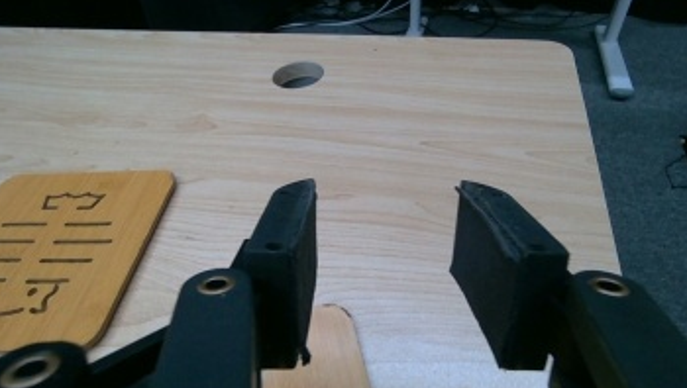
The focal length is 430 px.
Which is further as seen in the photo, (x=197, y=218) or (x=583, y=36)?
(x=583, y=36)

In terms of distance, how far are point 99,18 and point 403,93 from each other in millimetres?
1333

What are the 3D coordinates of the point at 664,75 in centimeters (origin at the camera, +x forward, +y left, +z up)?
(147.9, -113.5, 42.0)

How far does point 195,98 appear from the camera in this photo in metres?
0.396

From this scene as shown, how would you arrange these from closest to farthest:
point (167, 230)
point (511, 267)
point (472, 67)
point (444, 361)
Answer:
point (511, 267) → point (444, 361) → point (167, 230) → point (472, 67)

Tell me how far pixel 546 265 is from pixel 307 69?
1.279 feet

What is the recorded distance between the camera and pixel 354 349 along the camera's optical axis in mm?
211

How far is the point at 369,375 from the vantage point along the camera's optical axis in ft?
0.668

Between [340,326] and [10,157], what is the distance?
12.91 inches

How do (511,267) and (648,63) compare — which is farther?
(648,63)

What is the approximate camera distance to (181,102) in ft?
1.296

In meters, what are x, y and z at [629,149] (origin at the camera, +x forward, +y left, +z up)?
(1.232, -0.841, 0.130)

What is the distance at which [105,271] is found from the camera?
0.837 feet

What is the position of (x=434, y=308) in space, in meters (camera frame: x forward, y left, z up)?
(0.224, -0.048, -0.061)

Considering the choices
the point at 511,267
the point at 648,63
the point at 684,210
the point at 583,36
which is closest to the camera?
the point at 511,267

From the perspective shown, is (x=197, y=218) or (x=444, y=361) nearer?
(x=444, y=361)

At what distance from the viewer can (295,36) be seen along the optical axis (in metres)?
0.470

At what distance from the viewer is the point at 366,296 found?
0.233 m

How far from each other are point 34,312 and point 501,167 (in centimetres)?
29.8

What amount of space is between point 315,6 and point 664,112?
1515 mm

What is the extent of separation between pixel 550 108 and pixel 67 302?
0.356m

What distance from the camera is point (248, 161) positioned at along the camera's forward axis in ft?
1.065

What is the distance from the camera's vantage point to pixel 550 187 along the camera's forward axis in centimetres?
27.4
